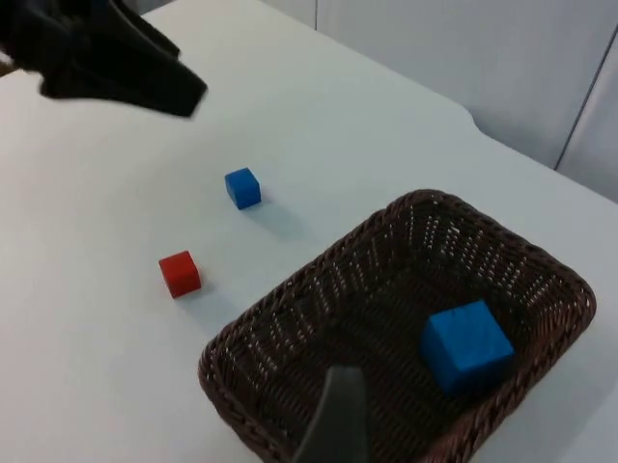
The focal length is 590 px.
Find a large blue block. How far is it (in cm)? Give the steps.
Position in the image: (465, 345)
Edges: (447, 310), (485, 385)
Apparent size = sqrt((485 - 447)^2 + (385 - 310)^2) = 84 px
Physical size: about 6.6 cm
Depth = focal length * physical size / apparent size = 590 * 6.6 / 84 = 46.4 cm
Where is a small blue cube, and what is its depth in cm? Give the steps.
Position in the image: (242, 188)
Edges: (236, 171), (250, 207)
Apparent size = sqrt((250 - 236)^2 + (207 - 171)^2) = 39 px
Physical size: about 4.1 cm
Depth = focal length * physical size / apparent size = 590 * 4.1 / 39 = 62.0 cm
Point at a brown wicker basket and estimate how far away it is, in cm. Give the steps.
Position in the image: (291, 319)
Edges: (325, 250), (479, 446)
Apparent size = sqrt((479 - 325)^2 + (446 - 250)^2) = 249 px
Physical size: about 19.6 cm
Depth = focal length * physical size / apparent size = 590 * 19.6 / 249 = 46.4 cm
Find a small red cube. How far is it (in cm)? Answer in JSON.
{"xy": [181, 273], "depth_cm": 54.5}
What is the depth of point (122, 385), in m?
0.500
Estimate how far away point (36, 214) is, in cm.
63.0
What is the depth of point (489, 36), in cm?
67.7
